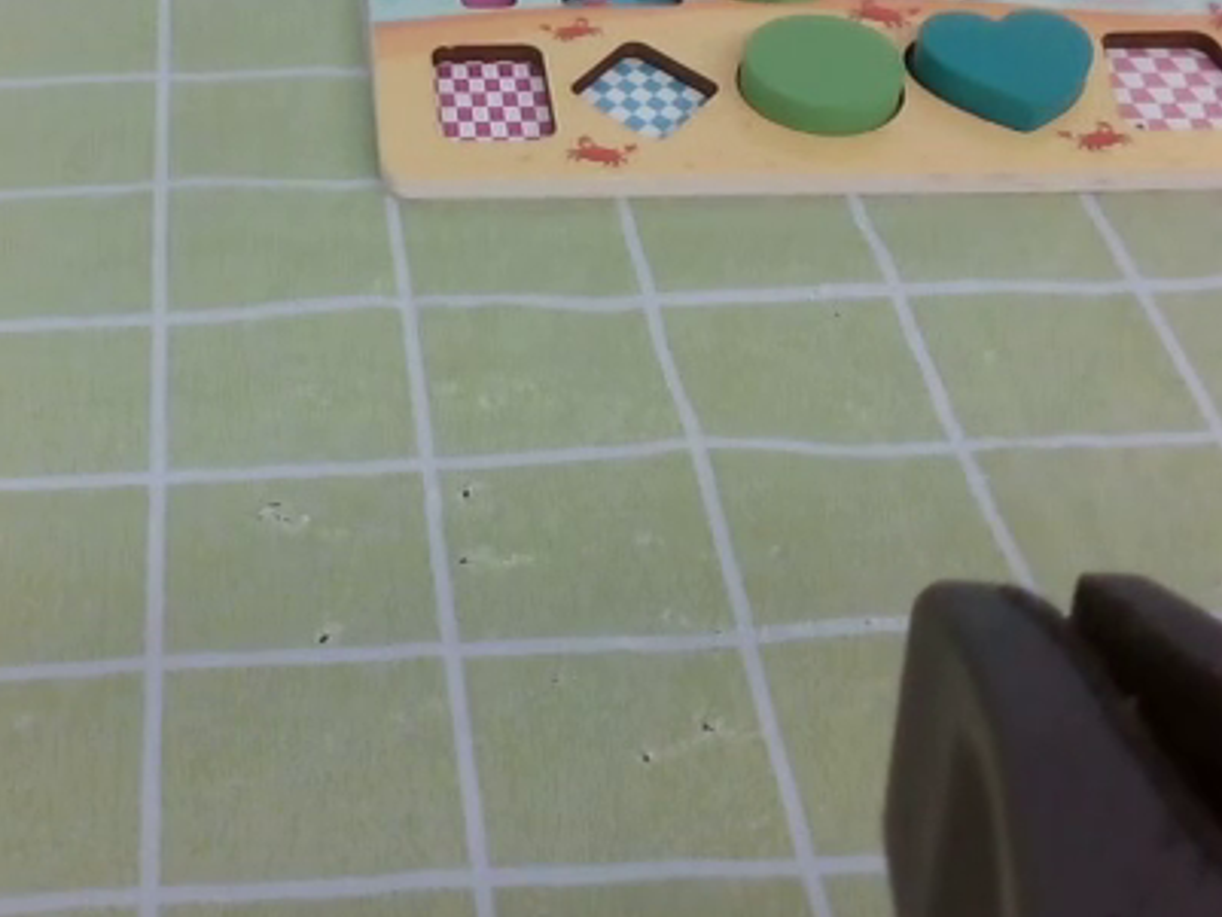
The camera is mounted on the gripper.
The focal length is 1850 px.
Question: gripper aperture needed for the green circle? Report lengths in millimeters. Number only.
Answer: 33

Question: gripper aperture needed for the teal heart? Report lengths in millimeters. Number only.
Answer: 35

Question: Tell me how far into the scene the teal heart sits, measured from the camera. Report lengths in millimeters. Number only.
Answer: 388

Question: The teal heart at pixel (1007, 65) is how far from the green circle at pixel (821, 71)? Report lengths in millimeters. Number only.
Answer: 39

